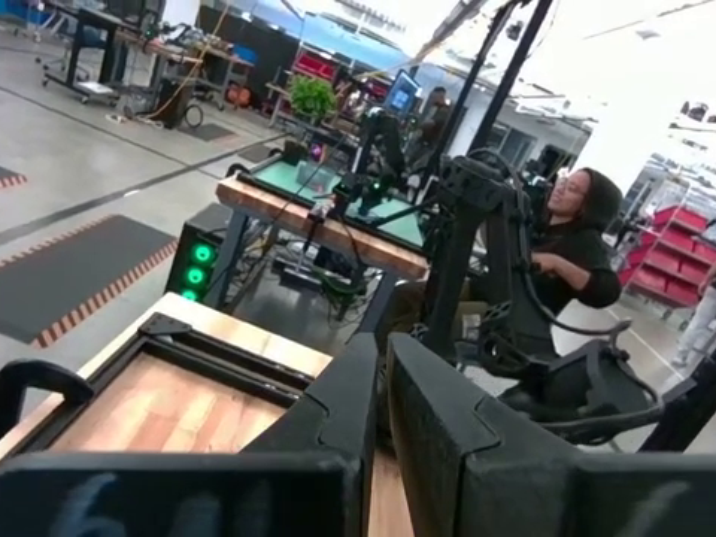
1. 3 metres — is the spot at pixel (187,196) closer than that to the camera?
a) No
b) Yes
a)
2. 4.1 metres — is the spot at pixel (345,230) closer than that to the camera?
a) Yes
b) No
a)
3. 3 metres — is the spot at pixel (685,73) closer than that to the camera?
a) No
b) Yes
a)
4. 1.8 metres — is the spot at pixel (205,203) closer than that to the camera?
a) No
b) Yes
a)
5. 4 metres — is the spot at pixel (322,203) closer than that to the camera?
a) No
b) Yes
b)
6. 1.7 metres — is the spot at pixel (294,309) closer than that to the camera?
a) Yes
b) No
b)
